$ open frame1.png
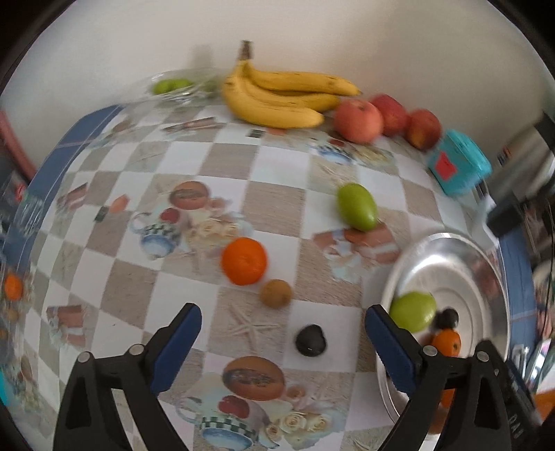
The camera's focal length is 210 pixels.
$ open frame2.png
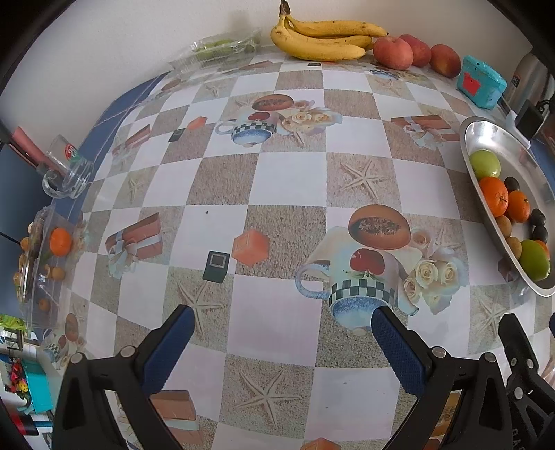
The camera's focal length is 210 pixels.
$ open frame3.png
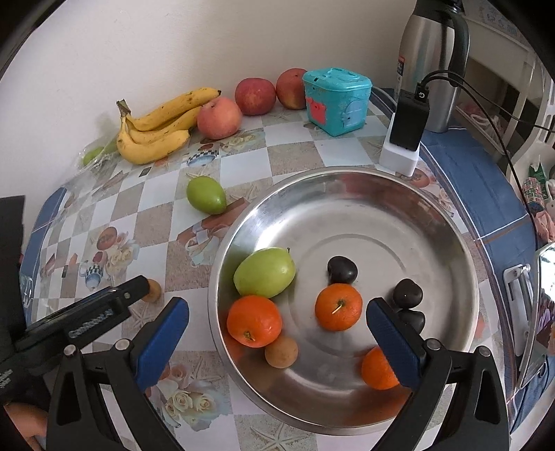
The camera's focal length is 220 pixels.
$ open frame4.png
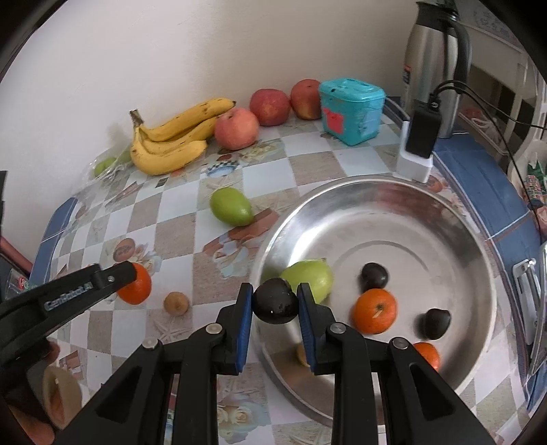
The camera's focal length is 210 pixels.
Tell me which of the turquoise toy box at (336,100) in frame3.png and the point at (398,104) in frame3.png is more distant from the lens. the turquoise toy box at (336,100) in frame3.png
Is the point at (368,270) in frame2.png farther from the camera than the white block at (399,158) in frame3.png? no
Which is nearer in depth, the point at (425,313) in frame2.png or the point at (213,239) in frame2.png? the point at (425,313) in frame2.png
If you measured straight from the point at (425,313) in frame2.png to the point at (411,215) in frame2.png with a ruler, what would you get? 8.3 cm
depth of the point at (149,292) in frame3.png 16.5 cm
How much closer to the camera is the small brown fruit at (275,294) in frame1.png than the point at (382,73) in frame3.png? 19.1 cm
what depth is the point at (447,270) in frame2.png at 13.7 cm
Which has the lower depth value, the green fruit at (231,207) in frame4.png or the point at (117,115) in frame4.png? the green fruit at (231,207) in frame4.png
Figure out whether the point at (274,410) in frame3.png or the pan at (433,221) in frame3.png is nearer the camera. the point at (274,410) in frame3.png
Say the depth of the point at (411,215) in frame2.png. 15.8 cm
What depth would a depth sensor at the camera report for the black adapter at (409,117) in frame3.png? 18.3 cm
